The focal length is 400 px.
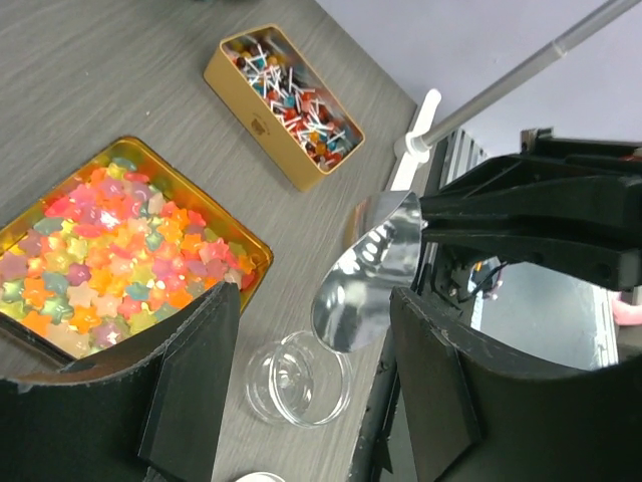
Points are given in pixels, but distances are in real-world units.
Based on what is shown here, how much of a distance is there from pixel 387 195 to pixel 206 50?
391 millimetres

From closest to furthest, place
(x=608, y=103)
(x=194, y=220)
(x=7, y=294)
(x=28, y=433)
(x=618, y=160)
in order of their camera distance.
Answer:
(x=28, y=433) → (x=618, y=160) → (x=7, y=294) → (x=194, y=220) → (x=608, y=103)

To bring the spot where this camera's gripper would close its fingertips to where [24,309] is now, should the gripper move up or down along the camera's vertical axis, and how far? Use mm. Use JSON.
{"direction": "down", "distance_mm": 30}

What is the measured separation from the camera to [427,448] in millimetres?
99

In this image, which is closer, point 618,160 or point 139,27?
point 618,160

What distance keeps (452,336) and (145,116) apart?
0.41 meters

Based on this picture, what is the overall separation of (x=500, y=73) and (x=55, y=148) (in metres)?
0.71

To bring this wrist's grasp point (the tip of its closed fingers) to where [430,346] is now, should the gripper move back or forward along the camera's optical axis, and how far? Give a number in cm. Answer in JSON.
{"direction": "back", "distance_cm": 5.3}

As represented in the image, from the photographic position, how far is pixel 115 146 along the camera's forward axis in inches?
13.08

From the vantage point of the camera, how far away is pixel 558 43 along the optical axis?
0.46 metres

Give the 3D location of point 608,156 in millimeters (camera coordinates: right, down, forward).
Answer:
(152, -46, 206)

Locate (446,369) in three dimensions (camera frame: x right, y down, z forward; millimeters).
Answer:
(27, 27, 85)

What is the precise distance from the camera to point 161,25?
0.46 meters

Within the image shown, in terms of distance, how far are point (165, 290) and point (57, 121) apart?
18.3cm

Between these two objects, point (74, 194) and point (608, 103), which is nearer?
point (74, 194)

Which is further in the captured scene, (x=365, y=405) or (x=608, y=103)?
(x=608, y=103)

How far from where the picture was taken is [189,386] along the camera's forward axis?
9.2cm

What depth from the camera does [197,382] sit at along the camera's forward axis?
0.10 meters

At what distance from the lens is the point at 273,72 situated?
50.8 cm

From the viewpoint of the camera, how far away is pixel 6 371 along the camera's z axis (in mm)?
274

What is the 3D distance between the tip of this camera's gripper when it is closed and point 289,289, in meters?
0.29

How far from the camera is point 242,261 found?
39.1cm

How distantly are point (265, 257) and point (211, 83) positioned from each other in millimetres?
230

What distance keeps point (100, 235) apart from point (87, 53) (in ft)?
0.66

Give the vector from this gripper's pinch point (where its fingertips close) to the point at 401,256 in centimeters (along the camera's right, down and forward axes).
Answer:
(4.6, -1.1, 6.3)

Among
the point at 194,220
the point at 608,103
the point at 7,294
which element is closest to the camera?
the point at 7,294

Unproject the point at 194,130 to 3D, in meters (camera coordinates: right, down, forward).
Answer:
(-0.141, -0.125, 0.434)
